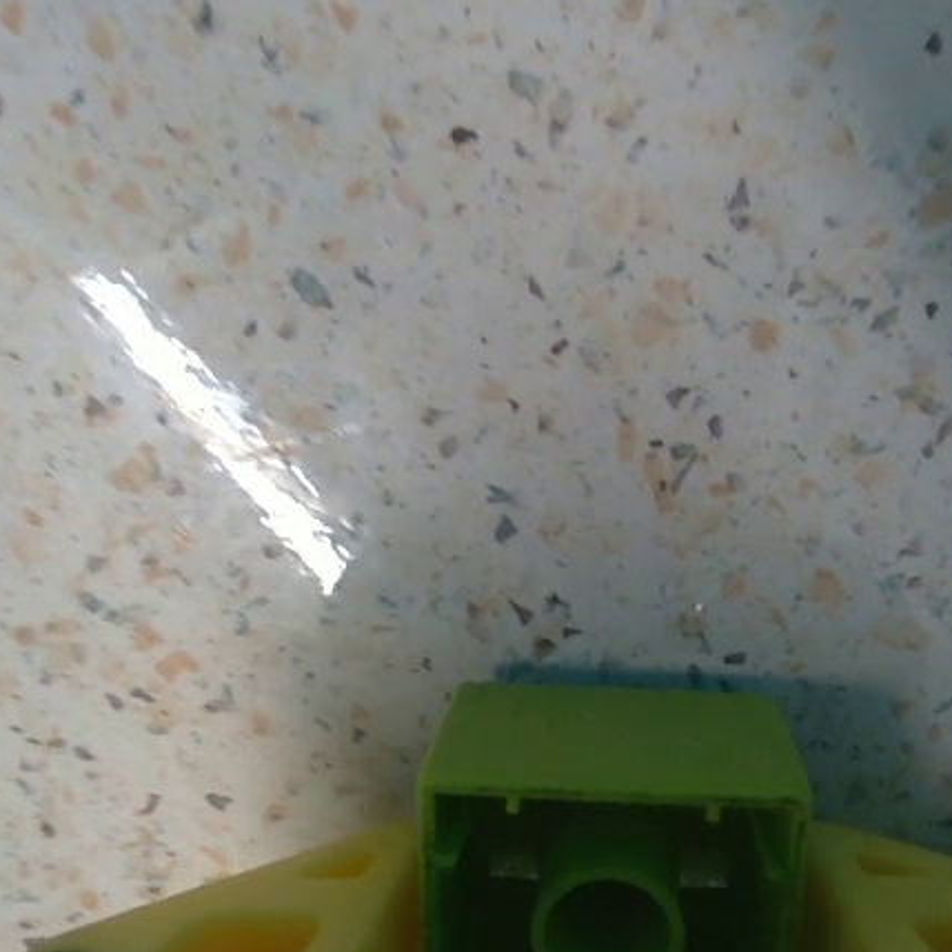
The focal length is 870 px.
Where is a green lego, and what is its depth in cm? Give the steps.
Pixel: (618, 831)
Edge pixels: (422, 874), (802, 874)
Span in the image = 802 - 422 = 380 px
True span: about 3.3 cm
Depth = focal length * true span / span in the image = 870 * 3.3 / 380 = 7.6 cm
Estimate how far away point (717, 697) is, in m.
0.089
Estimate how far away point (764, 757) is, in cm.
7.9
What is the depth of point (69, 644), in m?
0.092
